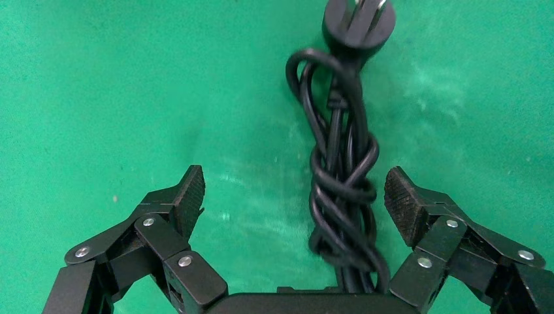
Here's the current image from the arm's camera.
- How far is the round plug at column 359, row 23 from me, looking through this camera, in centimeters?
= 13.6
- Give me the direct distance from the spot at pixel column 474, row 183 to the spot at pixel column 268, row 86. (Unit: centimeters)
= 13.6
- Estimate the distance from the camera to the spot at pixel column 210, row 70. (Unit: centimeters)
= 17.2
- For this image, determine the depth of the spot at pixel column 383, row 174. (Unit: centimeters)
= 17.5
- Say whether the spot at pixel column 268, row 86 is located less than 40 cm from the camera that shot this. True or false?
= true
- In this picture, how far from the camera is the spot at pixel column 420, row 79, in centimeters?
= 16.9
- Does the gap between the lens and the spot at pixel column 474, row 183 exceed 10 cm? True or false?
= true
